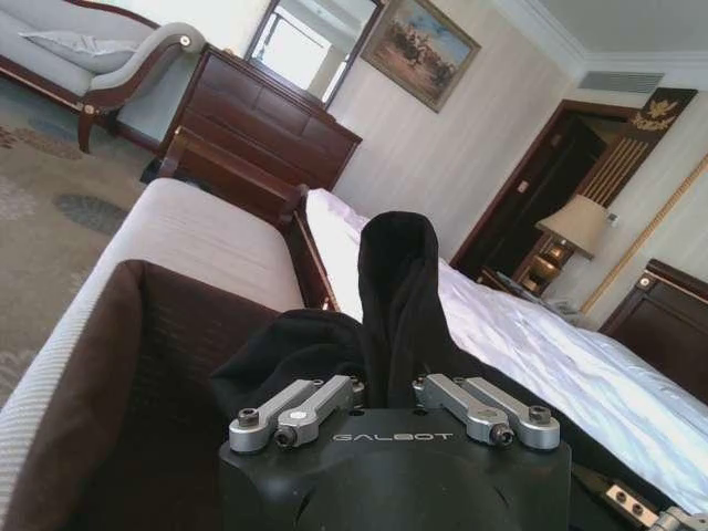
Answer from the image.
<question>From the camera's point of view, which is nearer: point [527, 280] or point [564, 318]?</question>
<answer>point [564, 318]</answer>
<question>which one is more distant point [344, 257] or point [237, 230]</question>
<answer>point [237, 230]</answer>
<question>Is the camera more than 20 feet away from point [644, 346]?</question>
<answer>no</answer>
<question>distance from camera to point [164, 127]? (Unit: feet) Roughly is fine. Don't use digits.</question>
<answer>ten feet</answer>
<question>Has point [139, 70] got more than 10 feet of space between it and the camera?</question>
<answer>no</answer>
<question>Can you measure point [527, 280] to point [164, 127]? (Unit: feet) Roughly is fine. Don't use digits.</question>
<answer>nine feet</answer>
